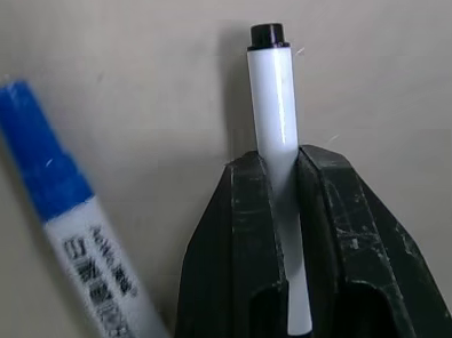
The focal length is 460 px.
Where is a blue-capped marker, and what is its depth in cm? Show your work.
Location: (92, 258)
Opposite edges: (47, 237), (101, 209)
Apparent size = sqrt((101 - 47)**2 + (237 - 209)**2) = 61 px
Physical size ~ 1.3 cm
Depth = focal length * physical size / apparent size = 460 * 1.3 / 61 = 9.8 cm
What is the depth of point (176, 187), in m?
0.11
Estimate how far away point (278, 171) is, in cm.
9.6
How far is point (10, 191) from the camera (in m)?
0.11
